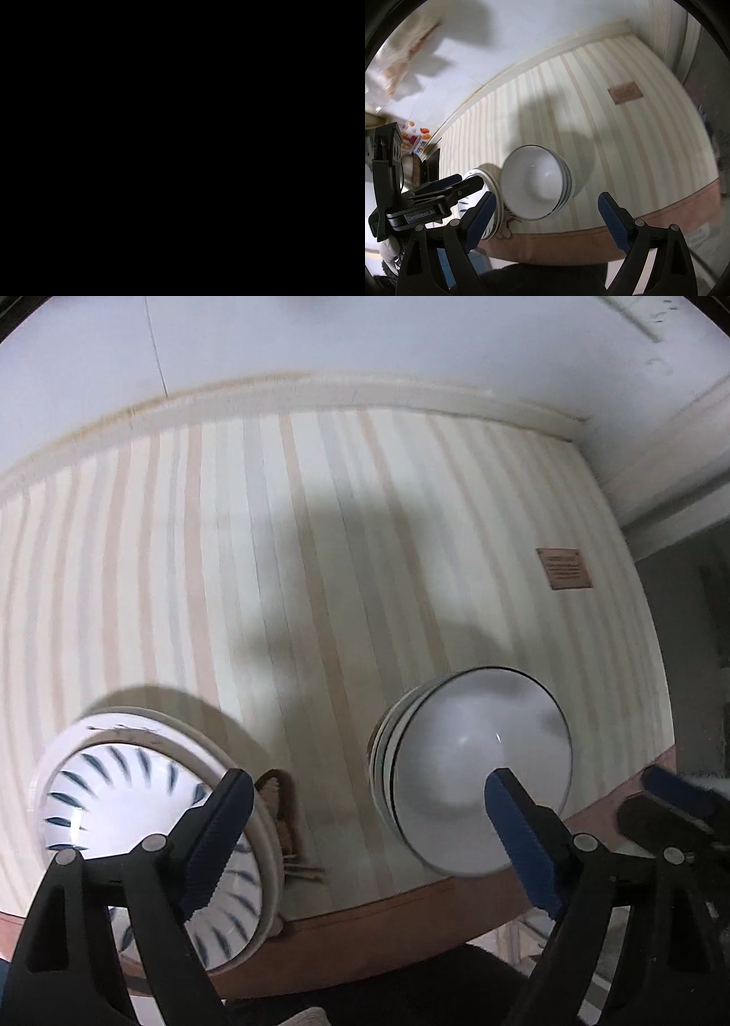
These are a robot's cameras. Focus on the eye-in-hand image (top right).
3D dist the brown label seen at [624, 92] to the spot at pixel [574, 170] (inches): 8.3
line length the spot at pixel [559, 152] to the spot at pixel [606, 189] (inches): 4.9
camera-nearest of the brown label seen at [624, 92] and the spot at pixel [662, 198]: spot at pixel [662, 198]
